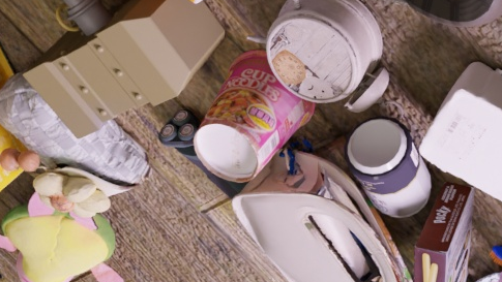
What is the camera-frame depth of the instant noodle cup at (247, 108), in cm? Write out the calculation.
Edge pixels: (281, 83), (203, 164)
Actual size across the view ~ 11.1 cm
Size in pixels = sqrt((281 - 203)**2 + (164 - 83)**2) = 112 px
Focal length ~ 950 px
Depth = focal length * actual size / size in pixels = 950 * 11.1 / 112 = 94.2 cm
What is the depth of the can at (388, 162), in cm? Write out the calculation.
Edge pixels: (364, 121), (413, 215)
Actual size across the view ~ 10.2 cm
Size in pixels = sqrt((413 - 364)**2 + (215 - 121)**2) = 106 px
Depth = focal length * actual size / size in pixels = 950 * 10.2 / 106 = 91.4 cm
